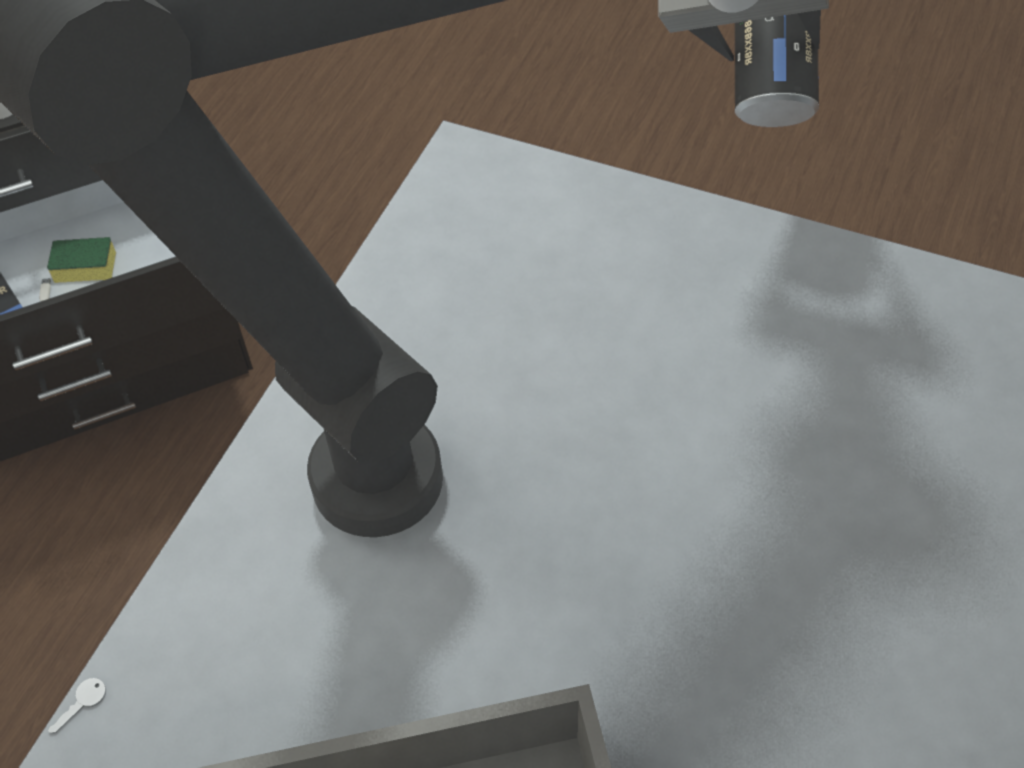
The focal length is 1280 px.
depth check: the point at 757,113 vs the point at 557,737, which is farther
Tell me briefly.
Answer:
the point at 757,113
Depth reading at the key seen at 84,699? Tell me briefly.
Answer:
It's about 99.9 centimeters away.
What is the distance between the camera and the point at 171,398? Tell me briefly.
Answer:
About 224.7 centimeters from the camera.
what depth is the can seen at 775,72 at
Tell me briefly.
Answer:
Maybe 111.9 centimeters.
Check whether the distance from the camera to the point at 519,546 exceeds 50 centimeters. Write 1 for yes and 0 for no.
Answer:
1
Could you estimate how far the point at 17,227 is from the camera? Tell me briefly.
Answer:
Roughly 194.4 centimeters from the viewpoint.
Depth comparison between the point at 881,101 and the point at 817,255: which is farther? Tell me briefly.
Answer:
The point at 881,101 sits farther back.
